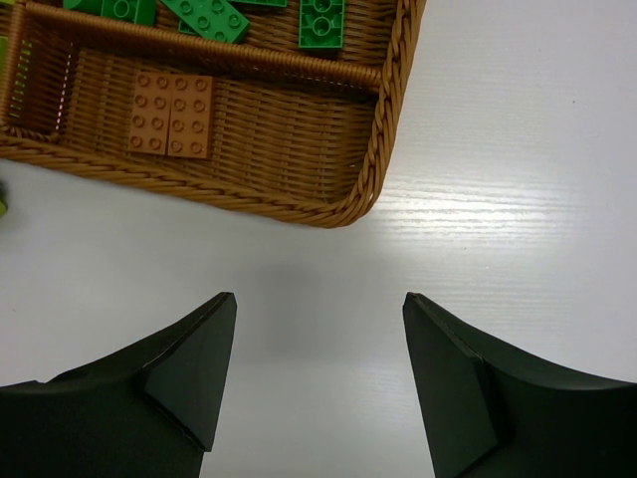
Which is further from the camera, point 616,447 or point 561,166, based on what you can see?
point 561,166

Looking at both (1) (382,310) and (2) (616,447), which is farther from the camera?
(1) (382,310)

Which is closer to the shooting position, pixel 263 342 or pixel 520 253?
pixel 520 253

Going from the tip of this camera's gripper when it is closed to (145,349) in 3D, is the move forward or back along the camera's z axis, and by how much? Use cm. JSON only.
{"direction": "back", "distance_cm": 5.9}

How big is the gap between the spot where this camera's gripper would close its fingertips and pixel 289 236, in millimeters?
172

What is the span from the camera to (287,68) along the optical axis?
263mm

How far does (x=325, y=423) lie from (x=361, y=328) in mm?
86

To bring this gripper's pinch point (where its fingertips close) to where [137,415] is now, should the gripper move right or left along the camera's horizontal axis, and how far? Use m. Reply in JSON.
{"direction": "left", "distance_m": 0.032}

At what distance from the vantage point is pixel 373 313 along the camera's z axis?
31.4 cm

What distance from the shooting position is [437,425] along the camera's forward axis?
0.11 meters

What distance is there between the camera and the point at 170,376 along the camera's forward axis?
8.6 centimetres

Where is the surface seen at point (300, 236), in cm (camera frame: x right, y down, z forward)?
(-2.1, -0.6, 31.6)

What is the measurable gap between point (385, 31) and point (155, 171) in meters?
0.20

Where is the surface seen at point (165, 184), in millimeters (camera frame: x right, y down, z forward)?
(-108, -40, 264)

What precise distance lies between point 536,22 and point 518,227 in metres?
0.15

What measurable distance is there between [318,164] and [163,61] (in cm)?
15.0

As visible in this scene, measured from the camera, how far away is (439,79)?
0.30 m

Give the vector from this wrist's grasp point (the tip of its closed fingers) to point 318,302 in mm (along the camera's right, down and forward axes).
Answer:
(-3, 26, 168)

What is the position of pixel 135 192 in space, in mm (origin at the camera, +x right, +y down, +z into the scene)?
(-160, -43, 327)

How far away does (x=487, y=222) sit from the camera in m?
0.30

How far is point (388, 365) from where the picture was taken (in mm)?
315

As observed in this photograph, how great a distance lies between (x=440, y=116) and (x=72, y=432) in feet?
0.99

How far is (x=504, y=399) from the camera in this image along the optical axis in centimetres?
6.9

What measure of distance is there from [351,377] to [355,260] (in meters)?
0.10

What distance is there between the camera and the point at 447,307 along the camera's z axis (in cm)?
30.8
